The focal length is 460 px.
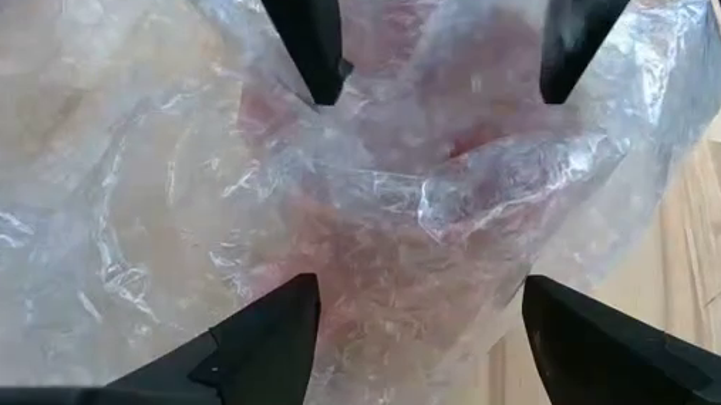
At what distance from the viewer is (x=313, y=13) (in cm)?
8.9

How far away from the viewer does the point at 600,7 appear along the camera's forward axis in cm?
8.3

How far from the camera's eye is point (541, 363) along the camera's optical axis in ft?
0.311

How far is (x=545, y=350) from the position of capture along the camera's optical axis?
92 millimetres

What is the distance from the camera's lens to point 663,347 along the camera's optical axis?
0.218ft

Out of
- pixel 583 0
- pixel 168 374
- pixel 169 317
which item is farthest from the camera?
pixel 169 317

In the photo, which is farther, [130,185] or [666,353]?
[130,185]

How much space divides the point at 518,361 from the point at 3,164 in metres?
0.254

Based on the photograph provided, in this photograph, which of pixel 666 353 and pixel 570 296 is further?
pixel 570 296

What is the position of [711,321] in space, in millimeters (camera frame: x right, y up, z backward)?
(146, -50, -181)

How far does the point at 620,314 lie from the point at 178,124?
222 millimetres

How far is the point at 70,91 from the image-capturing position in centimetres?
25.6

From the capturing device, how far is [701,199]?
0.213m

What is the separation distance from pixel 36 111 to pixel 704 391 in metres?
0.296

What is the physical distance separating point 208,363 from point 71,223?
7.12 inches

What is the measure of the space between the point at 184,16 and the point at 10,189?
0.140m

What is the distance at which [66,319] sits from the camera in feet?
0.604

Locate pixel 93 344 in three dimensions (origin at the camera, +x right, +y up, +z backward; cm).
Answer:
(-10.2, -5.4, -17.8)

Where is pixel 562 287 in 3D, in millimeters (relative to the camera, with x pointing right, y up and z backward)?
(43, -18, -95)

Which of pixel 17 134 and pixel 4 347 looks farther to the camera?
pixel 17 134

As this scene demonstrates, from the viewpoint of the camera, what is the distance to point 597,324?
7.5cm

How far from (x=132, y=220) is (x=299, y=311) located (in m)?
0.147

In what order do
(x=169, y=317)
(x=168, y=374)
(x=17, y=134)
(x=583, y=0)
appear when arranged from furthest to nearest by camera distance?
1. (x=17, y=134)
2. (x=169, y=317)
3. (x=583, y=0)
4. (x=168, y=374)
